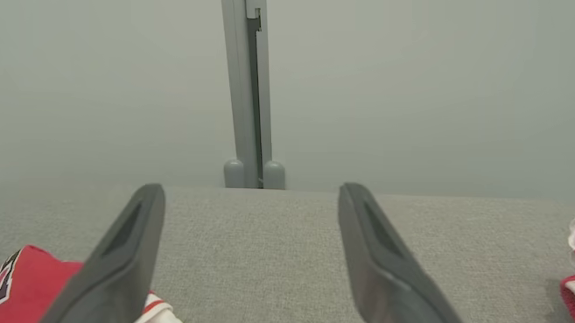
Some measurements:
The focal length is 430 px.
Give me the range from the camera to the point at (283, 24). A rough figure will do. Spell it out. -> Sixty-seven centimetres.
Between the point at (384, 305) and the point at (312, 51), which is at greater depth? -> The point at (312, 51).
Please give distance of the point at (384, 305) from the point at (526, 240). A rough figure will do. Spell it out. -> Thirty-four centimetres.
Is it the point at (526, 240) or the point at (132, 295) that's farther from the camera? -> The point at (526, 240).
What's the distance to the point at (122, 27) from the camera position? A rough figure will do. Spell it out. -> Sixty-nine centimetres.
